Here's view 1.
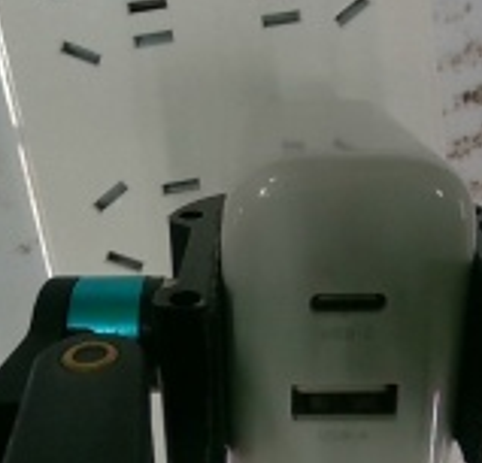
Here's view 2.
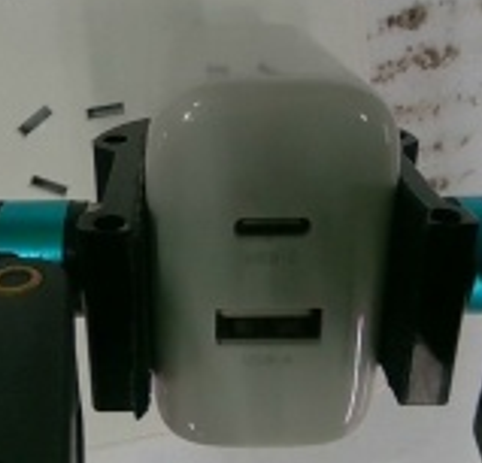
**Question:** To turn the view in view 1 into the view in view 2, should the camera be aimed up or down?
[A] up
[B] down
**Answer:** [B]

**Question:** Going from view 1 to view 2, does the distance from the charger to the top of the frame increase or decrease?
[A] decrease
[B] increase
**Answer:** [A]

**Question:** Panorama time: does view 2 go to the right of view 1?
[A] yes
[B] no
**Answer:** [A]

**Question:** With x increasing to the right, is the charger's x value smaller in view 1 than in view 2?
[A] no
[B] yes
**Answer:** [A]

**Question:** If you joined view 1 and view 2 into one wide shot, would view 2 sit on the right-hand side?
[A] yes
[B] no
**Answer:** [A]

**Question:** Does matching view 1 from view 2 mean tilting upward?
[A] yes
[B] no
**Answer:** [A]

